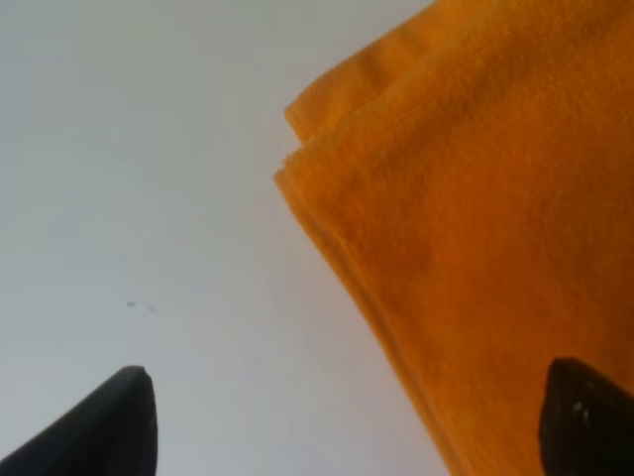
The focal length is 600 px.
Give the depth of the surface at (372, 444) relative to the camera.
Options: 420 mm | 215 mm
215 mm
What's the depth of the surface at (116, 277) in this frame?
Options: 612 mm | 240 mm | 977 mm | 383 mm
240 mm
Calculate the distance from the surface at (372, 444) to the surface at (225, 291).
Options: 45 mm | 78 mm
78 mm
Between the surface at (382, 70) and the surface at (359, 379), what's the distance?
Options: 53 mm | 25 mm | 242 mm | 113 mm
113 mm
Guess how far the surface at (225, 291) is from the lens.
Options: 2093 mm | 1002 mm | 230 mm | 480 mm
230 mm
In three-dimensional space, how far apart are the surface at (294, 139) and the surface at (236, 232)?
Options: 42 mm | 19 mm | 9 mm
42 mm
